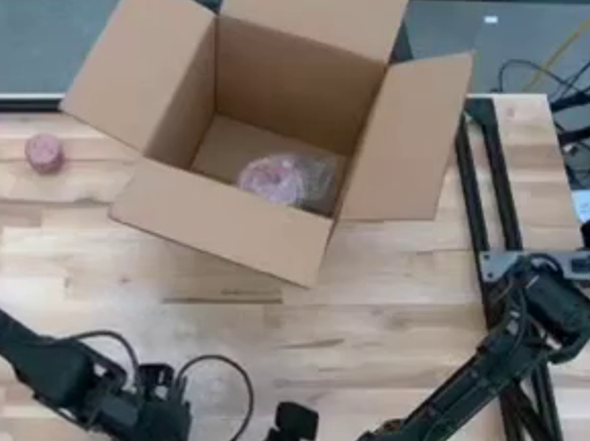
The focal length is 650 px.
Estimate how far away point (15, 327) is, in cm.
70.7
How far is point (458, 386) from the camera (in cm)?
65.4
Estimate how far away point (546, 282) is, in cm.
66.2
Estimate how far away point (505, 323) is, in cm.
64.7
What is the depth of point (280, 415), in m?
0.840
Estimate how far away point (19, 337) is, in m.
0.710
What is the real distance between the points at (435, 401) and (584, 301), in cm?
18.0
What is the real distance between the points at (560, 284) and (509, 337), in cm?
8.3
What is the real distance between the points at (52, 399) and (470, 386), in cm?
44.6
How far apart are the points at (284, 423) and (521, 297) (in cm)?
33.2
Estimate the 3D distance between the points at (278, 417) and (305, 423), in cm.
3.6
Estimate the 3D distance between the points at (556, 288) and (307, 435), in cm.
36.2
